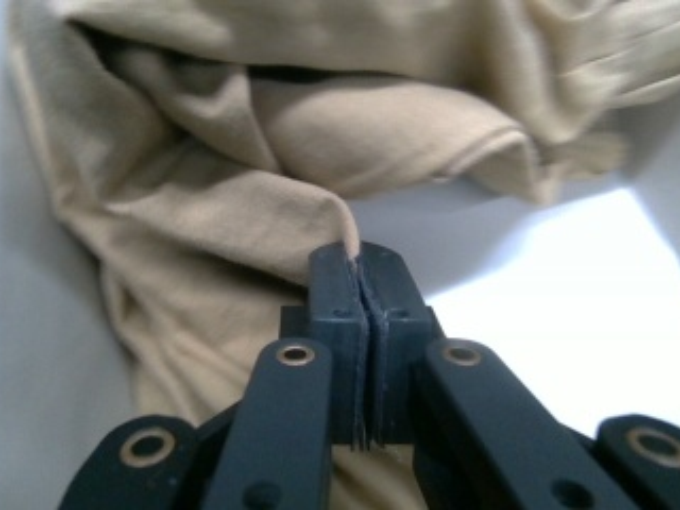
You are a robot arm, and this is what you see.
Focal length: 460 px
For this image, is the camera closer to the surface at column 674, row 58 or not, when compared with the surface at column 583, row 351? -> Yes
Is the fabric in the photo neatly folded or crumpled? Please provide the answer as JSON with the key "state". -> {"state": "crumpled"}
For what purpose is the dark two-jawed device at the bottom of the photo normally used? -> Gripping and holding objects
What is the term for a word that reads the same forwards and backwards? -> A word that reads the same forwards and backwards is called a palindrome.
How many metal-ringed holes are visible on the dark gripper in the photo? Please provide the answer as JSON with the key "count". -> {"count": 4}
